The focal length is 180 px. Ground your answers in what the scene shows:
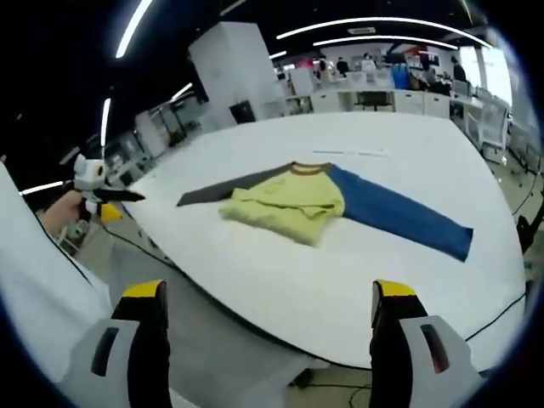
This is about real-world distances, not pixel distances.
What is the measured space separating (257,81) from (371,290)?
10.825 feet

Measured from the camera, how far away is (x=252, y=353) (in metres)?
0.212

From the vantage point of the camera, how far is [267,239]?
38.2 cm

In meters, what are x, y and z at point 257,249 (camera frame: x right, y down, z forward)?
(-0.025, 0.095, 0.368)

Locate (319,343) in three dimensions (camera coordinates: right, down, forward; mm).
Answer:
(70, 196, 190)

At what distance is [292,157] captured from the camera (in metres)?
0.653

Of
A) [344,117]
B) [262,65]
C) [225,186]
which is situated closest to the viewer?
[225,186]

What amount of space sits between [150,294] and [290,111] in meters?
3.664

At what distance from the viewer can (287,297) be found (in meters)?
0.266

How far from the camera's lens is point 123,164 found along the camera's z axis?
3973 millimetres

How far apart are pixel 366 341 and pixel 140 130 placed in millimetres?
6076

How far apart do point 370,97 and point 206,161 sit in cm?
308.3

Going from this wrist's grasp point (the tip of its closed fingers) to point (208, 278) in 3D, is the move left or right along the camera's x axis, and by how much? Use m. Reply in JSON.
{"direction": "left", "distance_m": 0.139}

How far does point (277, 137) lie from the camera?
0.904 metres

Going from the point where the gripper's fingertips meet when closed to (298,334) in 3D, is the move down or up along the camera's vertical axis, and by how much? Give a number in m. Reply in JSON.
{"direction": "down", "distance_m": 0.135}

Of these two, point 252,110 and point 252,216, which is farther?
point 252,110

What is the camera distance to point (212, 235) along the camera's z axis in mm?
447

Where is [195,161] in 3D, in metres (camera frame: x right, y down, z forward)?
(-0.478, -0.274, 1.075)

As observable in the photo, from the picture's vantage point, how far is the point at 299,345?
0.644ft

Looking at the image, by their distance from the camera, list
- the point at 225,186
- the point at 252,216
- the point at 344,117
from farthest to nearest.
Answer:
the point at 344,117, the point at 225,186, the point at 252,216

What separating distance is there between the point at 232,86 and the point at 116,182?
431.2cm

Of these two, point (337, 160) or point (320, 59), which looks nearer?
point (337, 160)

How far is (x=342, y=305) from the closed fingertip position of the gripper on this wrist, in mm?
169

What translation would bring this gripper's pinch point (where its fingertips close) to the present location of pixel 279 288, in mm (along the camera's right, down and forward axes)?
(6, 88, 156)

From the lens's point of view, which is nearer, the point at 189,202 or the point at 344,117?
the point at 189,202

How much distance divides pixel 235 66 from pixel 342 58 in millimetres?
4234

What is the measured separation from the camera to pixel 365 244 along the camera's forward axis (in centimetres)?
29.1
